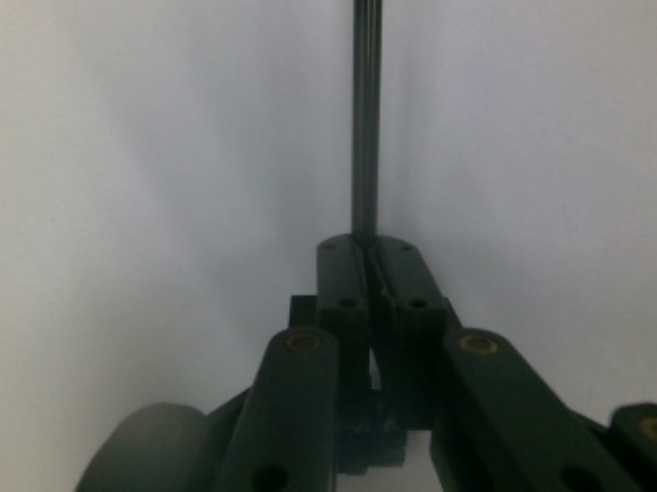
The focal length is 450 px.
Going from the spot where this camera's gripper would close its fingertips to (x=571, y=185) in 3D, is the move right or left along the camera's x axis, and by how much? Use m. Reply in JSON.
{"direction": "right", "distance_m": 0.051}

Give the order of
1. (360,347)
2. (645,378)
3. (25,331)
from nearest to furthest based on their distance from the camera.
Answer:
(360,347), (645,378), (25,331)

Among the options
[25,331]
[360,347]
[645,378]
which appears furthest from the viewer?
[25,331]

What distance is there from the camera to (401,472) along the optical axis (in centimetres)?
11.3

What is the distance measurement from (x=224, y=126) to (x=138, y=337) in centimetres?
6.6

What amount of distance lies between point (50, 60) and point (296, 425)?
0.12 m

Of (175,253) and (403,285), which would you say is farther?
(175,253)

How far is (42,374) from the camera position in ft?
0.45

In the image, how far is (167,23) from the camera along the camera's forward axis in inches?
4.46

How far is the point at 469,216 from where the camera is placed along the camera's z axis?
112mm

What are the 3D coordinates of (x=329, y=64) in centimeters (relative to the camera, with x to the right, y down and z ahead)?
(0.0, -4.5, 11.0)

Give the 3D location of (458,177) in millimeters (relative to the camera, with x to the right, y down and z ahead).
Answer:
(32, -17, 111)

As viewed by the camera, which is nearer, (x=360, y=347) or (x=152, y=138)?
(x=360, y=347)

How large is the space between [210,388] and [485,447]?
0.09m

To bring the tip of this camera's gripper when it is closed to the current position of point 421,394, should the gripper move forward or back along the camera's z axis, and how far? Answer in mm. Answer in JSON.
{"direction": "back", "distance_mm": 36}

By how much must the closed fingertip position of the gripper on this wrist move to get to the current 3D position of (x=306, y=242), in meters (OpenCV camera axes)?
(-0.013, -0.009, 0.006)

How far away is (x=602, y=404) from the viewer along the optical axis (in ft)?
0.38

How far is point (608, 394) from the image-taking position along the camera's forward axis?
0.379 feet

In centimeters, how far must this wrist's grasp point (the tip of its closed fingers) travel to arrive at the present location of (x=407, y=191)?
2.5

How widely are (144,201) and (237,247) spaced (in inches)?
1.13

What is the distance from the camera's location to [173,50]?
0.11 metres

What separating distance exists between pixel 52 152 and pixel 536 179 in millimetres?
129

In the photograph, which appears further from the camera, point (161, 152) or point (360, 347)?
point (161, 152)

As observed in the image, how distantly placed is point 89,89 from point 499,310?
0.12 meters

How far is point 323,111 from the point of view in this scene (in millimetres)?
112

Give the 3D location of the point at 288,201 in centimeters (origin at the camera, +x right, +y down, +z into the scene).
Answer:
(-1.1, -1.2, 11.7)

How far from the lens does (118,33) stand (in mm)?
115
